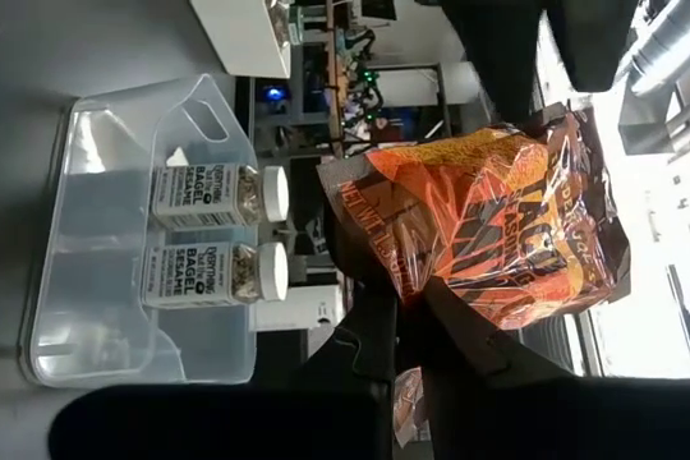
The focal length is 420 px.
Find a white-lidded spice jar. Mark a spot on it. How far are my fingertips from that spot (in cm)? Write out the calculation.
Where the fingertips would meet: pixel (410, 299), depth ≈ 10.9 cm
White-lidded spice jar: pixel (203, 274), depth ≈ 29.7 cm
Ahead = object depth - fingertip depth = 29.7 - 10.9 = 18.8 cm
Right of the fingertips ≈ -13.0 cm
Down from the fingertips ≈ 1.4 cm
Distance = √(ahead² + right² + down²) = √(18.8² + (-13.0)² + 1.4²) = 22.9 cm
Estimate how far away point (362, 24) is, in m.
3.532
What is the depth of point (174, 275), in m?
0.297
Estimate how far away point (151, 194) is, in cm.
31.8
